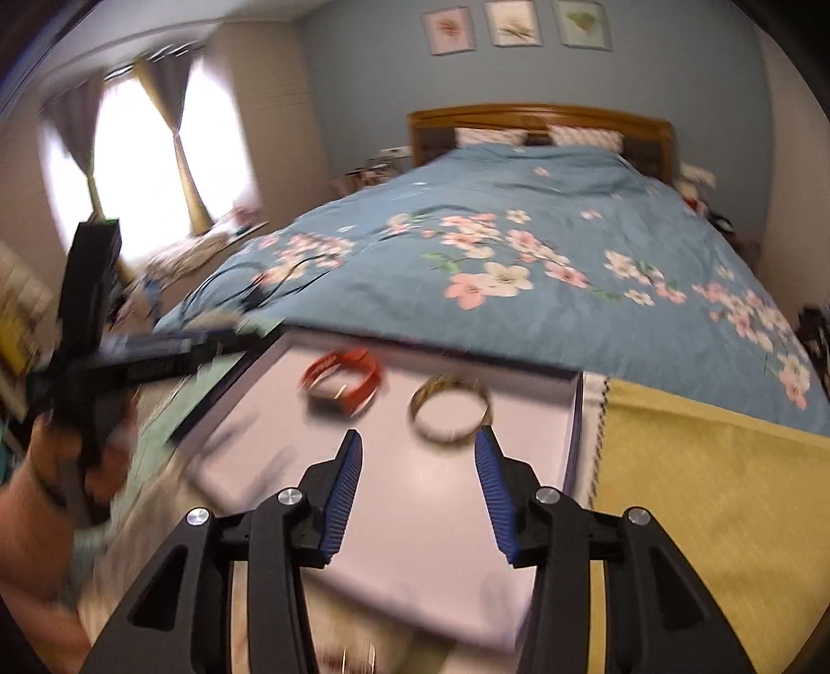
The orange smartwatch stays put; to reach it, must the cloth located at <551, 256> move farther from the camera or closer to it?
Answer:
Closer.
For the orange smartwatch to end up at the cloth located at <551, 256>, does it shift right or left?
Answer:
Right.
Against the orange smartwatch, is the cloth located at <551, 256> down or up in the picture?
Answer:
Up.
Does the orange smartwatch have a width above 3 cm?
Answer:
Yes.
